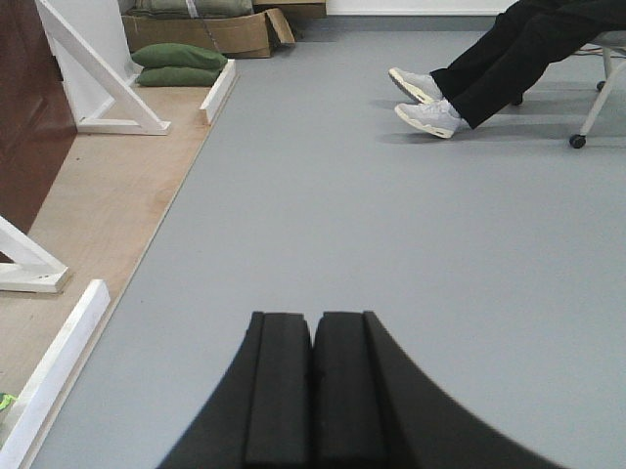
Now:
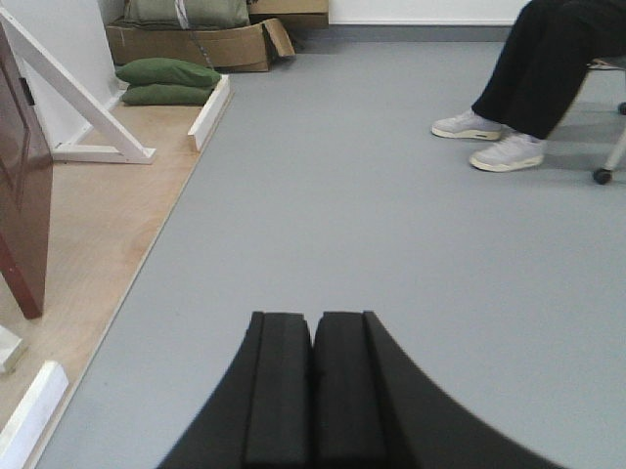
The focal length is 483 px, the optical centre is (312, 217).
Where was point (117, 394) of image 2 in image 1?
[152, 309]
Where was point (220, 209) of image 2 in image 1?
[232, 171]
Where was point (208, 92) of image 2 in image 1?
[216, 74]
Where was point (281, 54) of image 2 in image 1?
[282, 41]
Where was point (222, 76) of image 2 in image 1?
[228, 60]
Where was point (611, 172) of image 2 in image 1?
[586, 137]
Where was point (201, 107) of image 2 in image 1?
[209, 88]
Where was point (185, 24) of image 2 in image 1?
[194, 13]
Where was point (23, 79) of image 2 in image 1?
[54, 57]
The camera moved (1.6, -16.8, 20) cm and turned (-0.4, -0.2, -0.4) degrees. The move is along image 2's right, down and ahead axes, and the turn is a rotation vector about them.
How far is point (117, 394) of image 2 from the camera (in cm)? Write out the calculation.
Same point in image 1: (152, 309)
Lens distortion: small
Without the rotation = (152, 309) rotated by (0.4, 0.2, 0.4) degrees = (153, 304)
Disparity in y = 304 - 394 = -90 px
Pixels from centre = 304 - 217 = 87 px
Depth = (focal length * move down - pixels from centre * move ahead) / disparity = (483 * (-16.8) - 87 * 20) / (-90) = (-8114.4 - 1740) / (-90) = -9854.4 / (-90) = 109.5 cm
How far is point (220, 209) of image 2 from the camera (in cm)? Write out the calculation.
Same point in image 1: (232, 171)
Lens distortion: small
Without the rotation = (232, 171) rotated by (0.4, 0.2, 0.4) degrees = (234, 167)
Disparity in y = 167 - 209 = -42 px
Pixels from centre = 167 - 217 = -50 px
Depth = (focal length * move down - pixels from centre * move ahead) / disparity = (483 * (-16.8) - (-50) * 20) / (-42) = (-8114.4 - (-1000)) / (-42) = -7114.4 / (-42) = 169.4 cm
